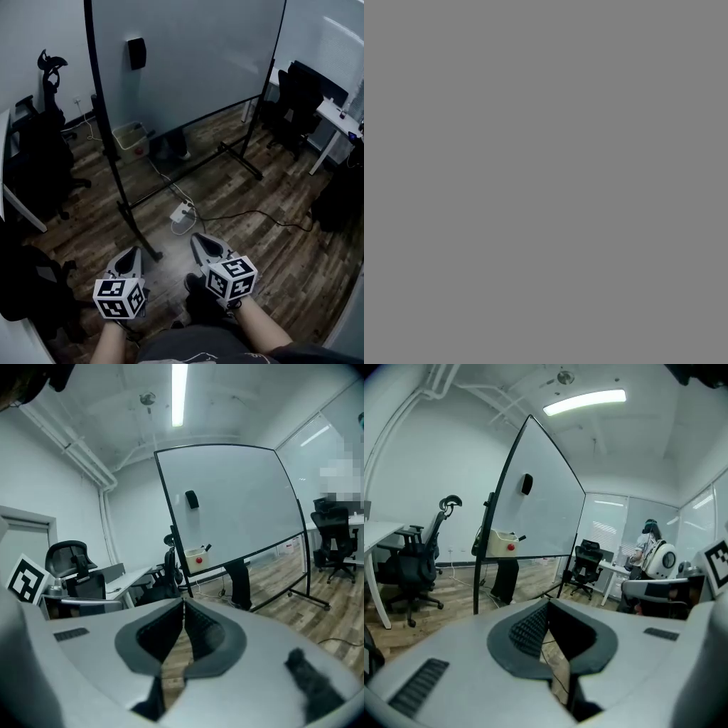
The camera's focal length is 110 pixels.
Input: In this image, which is closer: the marker at pixel 522,537 or the surface at 581,557? Tell me briefly.
Output: Pretty sure it's the marker at pixel 522,537.
Input: Distance of the surface at 532,568 from the lens? (Unit: meters) Tell me briefly.
Output: Depth: 2.97 m.
Input: What's nearer the camera in this picture, the surface at 468,606 or the surface at 448,547? Tell me briefly.
Output: The surface at 468,606 is closest.
Input: I want to know how far the marker at pixel 522,537 is from the surface at 581,557. (Unit: meters) Tell me briefly.
Output: Around 1.61 m.
Input: I'm trying to figure out if the surface at 553,560 or the surface at 549,480 is closer to the camera. Which? Tell me briefly.
Output: The surface at 549,480 is the nearer one.
Input: Tell me how far into the scene the surface at 596,460 sits, measured from the camera. (Unit: meters) Tell me briefly.
Output: 2.44 m or so.
